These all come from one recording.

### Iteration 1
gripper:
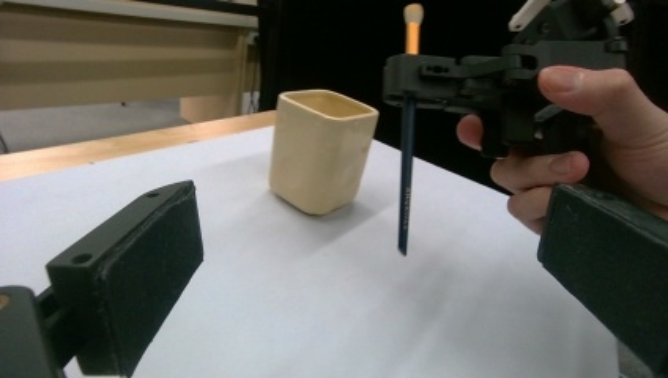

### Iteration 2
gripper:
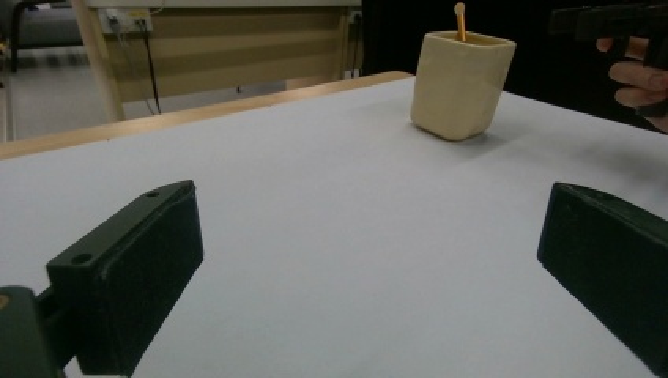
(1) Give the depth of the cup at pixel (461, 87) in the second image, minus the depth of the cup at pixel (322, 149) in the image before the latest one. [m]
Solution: 0.054 m

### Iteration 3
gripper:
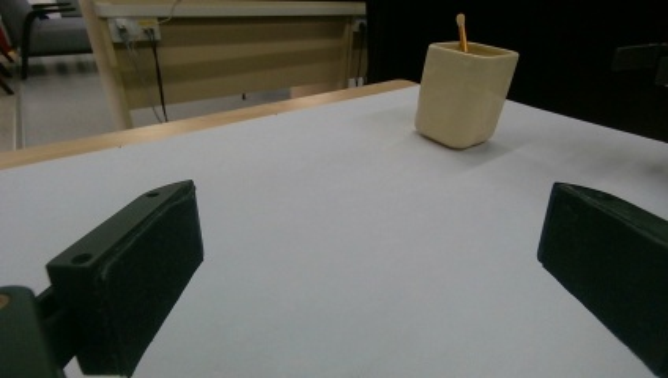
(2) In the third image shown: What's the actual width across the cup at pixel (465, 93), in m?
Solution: around 0.099 m
